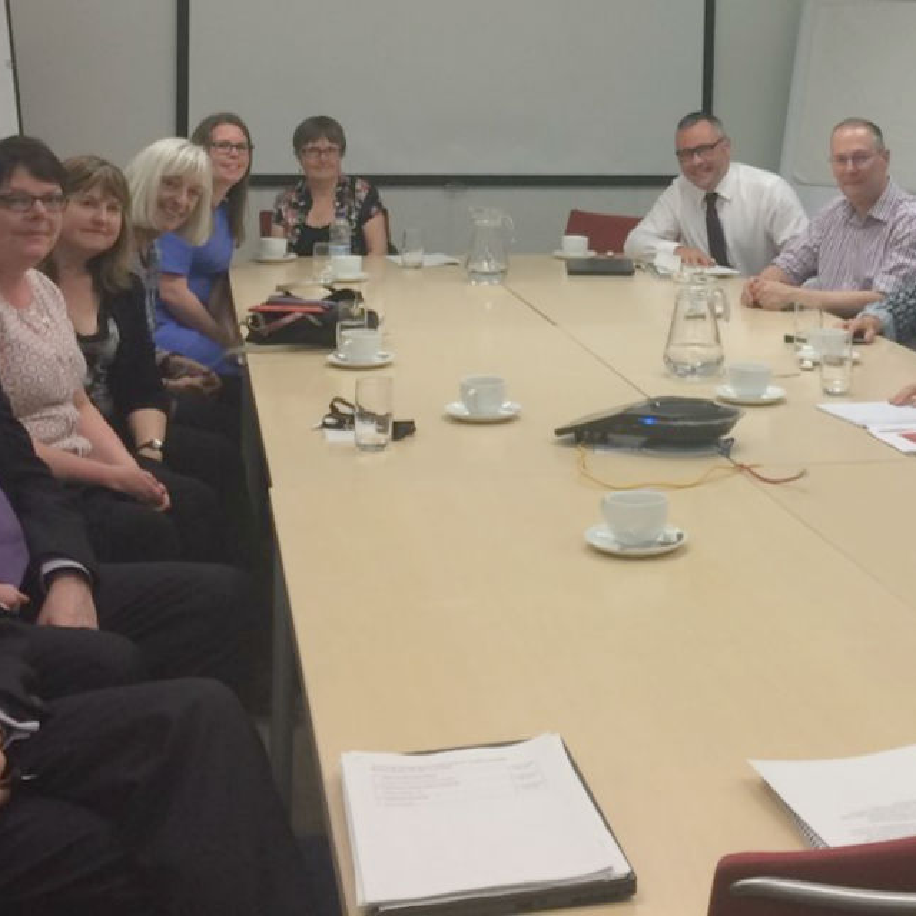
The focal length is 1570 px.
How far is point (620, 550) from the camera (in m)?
2.107
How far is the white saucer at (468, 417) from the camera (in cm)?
293.3
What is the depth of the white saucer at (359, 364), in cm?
347.9
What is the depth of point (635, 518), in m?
2.090
